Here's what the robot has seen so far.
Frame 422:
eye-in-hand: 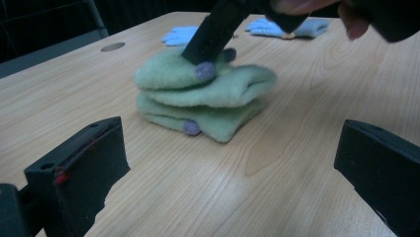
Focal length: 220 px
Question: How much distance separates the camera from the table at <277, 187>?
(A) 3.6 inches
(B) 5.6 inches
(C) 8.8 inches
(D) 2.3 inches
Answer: B

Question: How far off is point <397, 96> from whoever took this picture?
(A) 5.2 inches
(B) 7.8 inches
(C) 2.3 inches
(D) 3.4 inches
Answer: B

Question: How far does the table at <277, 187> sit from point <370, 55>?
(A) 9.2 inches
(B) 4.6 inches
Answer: A

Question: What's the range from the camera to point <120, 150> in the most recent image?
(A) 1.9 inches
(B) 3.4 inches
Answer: B

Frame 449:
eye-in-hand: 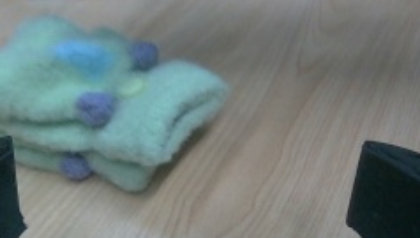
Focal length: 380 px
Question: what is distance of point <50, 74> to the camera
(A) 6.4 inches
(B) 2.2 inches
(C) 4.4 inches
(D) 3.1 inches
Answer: A

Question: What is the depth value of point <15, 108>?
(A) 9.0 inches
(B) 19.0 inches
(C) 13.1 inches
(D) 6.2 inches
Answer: D

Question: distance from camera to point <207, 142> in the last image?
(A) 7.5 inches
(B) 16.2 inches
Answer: A

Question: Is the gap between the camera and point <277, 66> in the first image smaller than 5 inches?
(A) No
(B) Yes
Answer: A

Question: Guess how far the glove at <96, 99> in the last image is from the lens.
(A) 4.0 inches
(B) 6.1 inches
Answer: B

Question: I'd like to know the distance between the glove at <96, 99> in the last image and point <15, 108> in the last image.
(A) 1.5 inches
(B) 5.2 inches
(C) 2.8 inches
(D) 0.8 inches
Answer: A

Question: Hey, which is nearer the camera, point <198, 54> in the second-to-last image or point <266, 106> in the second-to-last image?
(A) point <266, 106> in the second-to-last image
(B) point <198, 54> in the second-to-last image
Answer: B

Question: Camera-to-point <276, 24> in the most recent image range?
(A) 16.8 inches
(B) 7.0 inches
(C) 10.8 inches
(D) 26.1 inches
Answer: C

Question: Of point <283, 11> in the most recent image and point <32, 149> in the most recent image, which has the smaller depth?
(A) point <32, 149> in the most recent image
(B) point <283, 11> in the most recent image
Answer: A

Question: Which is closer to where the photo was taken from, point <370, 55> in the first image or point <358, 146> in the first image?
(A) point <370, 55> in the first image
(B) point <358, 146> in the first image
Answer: B

